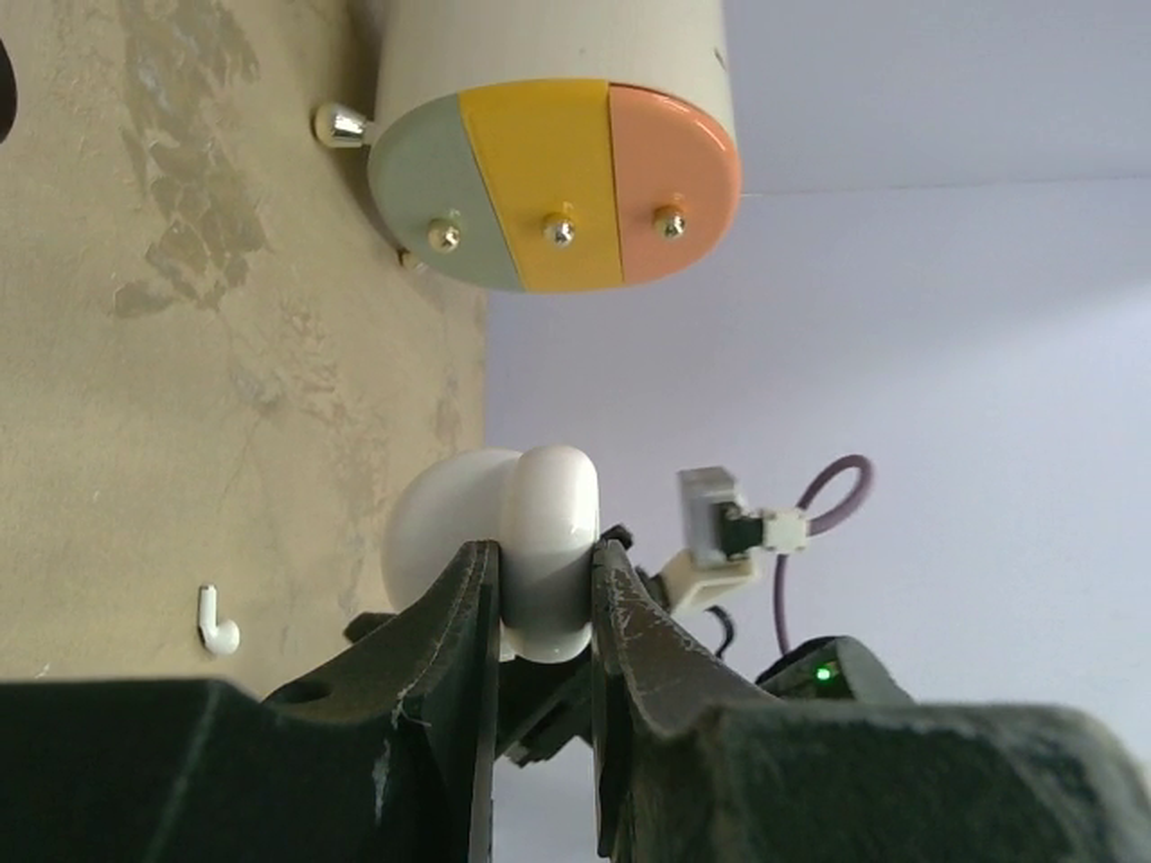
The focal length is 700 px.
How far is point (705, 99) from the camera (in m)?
0.389
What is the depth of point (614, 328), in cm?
86.2
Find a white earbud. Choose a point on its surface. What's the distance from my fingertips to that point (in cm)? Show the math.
Where the fingertips would meet: pixel (545, 555), depth ~ 14.8 cm
White earbud: pixel (222, 637), depth ~ 30.3 cm
Forward = object depth - fingertip depth = 30.3 - 14.8 = 15.5 cm
Right of the fingertips ~ -15.0 cm
Down from the fingertips ~ 6.2 cm
Total distance = sqrt(forward**2 + right**2 + down**2) = sqrt(15.5**2 + (-15.0)**2 + 6.2**2) = 22.4 cm
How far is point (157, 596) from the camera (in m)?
0.273
